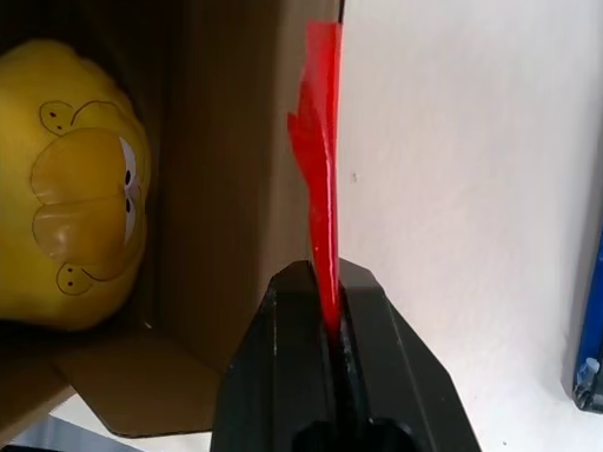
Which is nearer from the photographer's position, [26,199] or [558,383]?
[26,199]

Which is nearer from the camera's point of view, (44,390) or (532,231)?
(44,390)

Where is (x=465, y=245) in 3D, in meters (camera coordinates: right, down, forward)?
(0.066, 0.008, 0.187)

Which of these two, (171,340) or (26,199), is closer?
(26,199)

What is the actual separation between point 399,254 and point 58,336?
129mm

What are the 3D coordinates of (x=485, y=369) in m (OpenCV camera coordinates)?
(0.075, 0.059, 0.190)

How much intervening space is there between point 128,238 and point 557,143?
16.2 cm

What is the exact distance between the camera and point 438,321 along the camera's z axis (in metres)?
0.191

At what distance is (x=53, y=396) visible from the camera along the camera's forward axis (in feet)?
0.386

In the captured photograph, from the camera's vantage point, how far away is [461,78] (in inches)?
7.15

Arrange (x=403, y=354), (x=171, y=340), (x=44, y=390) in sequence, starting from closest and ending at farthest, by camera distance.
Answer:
(x=403, y=354), (x=44, y=390), (x=171, y=340)

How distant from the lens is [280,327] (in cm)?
6.5

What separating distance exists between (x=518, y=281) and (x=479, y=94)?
2.98 inches

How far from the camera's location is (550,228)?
0.600 ft

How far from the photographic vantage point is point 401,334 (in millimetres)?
67

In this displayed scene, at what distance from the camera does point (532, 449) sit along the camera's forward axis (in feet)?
0.623

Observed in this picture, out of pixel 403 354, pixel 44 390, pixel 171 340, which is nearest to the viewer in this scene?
pixel 403 354

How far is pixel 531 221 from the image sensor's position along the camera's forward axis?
184 mm

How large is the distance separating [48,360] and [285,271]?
0.318ft

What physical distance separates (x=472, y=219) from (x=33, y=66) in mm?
163

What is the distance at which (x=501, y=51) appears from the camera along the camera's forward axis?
179mm

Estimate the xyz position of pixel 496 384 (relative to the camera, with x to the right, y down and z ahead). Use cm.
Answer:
(8.0, 6.5, 19.0)
